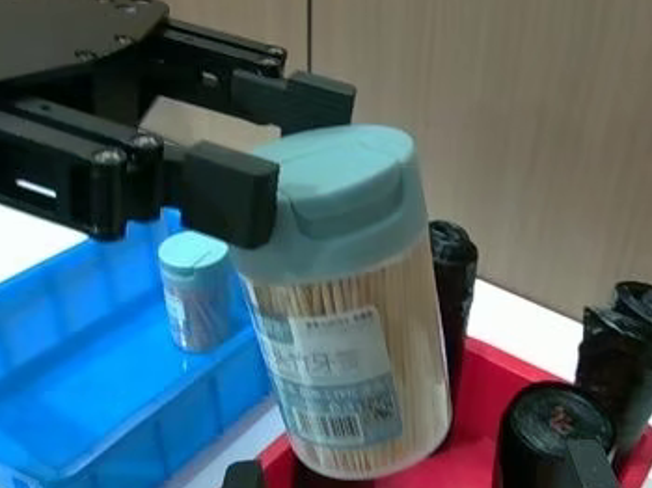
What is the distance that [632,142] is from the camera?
51.8cm

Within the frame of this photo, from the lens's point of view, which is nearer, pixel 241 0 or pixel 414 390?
pixel 414 390

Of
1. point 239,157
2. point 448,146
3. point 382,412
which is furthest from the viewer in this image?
point 448,146

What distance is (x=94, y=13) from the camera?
0.198 meters

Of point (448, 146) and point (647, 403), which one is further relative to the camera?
point (448, 146)

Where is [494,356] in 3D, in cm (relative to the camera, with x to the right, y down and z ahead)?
(11.0, 7.3, 46.7)

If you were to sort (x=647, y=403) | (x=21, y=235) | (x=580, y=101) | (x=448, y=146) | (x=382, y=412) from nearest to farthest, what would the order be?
(x=382, y=412), (x=647, y=403), (x=580, y=101), (x=448, y=146), (x=21, y=235)

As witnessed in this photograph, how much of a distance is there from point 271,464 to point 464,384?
15.3cm

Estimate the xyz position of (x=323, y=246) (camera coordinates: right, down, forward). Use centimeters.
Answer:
(0.0, 0.1, 16.0)

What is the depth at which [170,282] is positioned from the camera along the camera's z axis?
53.5 cm

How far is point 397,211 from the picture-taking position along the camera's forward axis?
163 mm

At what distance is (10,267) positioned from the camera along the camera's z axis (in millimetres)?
673

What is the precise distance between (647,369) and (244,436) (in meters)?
0.271

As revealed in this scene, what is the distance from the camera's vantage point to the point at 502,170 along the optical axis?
0.604 meters

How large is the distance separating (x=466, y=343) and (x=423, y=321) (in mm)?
311

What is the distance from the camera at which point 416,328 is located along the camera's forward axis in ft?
0.582

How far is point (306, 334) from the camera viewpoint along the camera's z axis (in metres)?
0.171

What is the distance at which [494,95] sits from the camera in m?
0.579

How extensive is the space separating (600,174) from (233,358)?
1.000 ft

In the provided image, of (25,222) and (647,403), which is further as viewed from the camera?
(25,222)

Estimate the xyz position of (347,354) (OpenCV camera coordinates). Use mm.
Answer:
(5, 26, 172)

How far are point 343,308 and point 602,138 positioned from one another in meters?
0.429

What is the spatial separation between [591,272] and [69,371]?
41.0 centimetres
